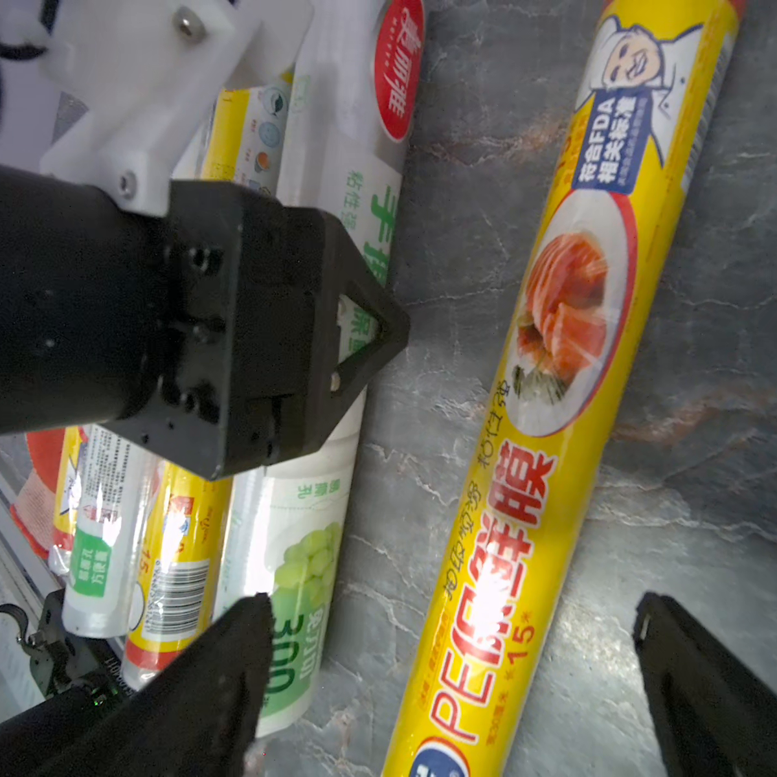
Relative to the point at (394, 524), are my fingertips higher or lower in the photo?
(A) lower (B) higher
(A) lower
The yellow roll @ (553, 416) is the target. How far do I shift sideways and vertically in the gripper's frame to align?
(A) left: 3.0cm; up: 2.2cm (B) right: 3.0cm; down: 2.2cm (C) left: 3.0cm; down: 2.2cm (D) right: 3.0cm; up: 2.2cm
(D) right: 3.0cm; up: 2.2cm
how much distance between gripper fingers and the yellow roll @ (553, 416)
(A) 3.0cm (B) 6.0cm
(B) 6.0cm
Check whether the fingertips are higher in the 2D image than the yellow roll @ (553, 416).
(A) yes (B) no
(B) no
